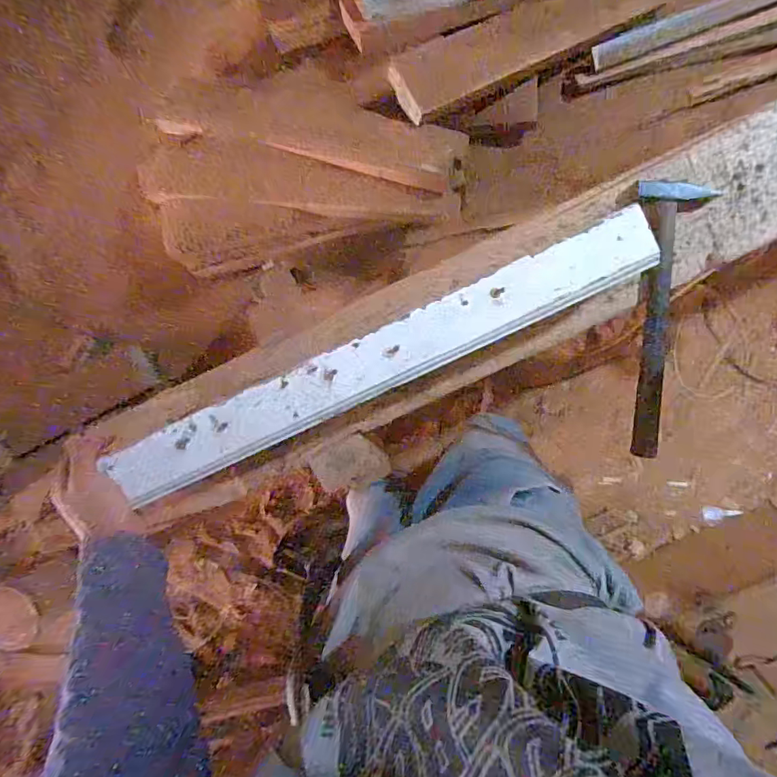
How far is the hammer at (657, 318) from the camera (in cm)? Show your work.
Edges: (698, 185), (632, 453)
Physical span parallel to the image plane ≈ 30.8 cm
Span in pixels = √((698 - 632)² + (453 - 185)²) = 276 px
Focal length ≈ 490 px
Distance = focal length × physical span / span in pixels = 490 × 30.8 / 276 = 54.7 cm
